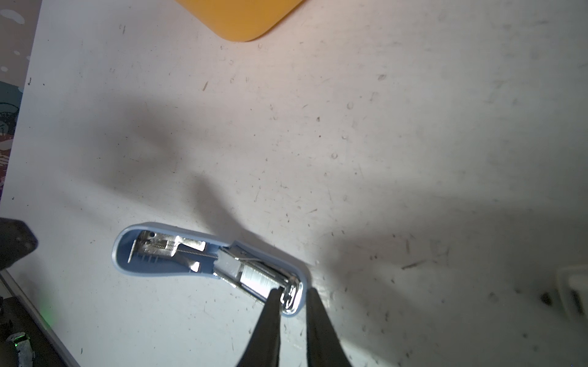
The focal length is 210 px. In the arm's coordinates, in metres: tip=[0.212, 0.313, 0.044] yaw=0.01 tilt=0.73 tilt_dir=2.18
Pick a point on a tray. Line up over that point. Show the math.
Tray: at (242, 19)
Where the gripper would land: (314, 277)
Gap right in the image ≈ -0.033 m
Gap up in the image ≈ 0.146 m
Image right, in the arm's axes = (cos(yaw), sin(yaw)) = (cos(0.01), sin(0.01)) = (1.000, 0.010)
Image up, in the arm's axes = (-sin(yaw), cos(yaw)) = (-0.010, 1.000)
Move = gap right * image right + gap up * image up = -0.033 * (1.000, 0.010) + 0.146 * (-0.010, 1.000) = (-0.034, 0.146) m
New position = tip + move = (0.212, 0.313) + (-0.034, 0.146) = (0.178, 0.459) m
Length of the move = sqrt((-0.034)^2 + 0.146^2) = 0.150 m
Lined up to begin with (within 0.02 m)? 0.150 >= 0.02, so no
